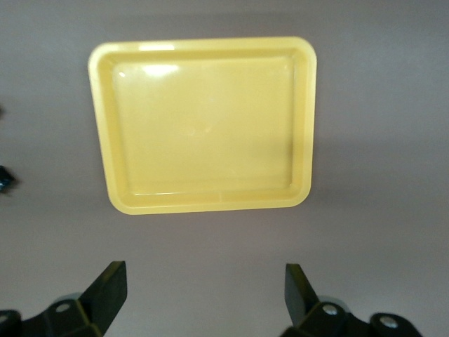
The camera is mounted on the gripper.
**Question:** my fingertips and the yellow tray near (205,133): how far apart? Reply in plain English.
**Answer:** Straight-line range from the fingertips to the yellow tray near (205,133): 0.310 meters.

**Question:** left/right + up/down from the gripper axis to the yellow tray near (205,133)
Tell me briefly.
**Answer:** Go 0.021 meters left and 0.085 meters up.

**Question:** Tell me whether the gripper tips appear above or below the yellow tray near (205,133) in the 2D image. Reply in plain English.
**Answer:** In the 2D image, the gripper tips are below the yellow tray near (205,133).

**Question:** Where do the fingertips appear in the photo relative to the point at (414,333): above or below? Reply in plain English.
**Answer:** In the photo, the fingertips are above the point at (414,333).

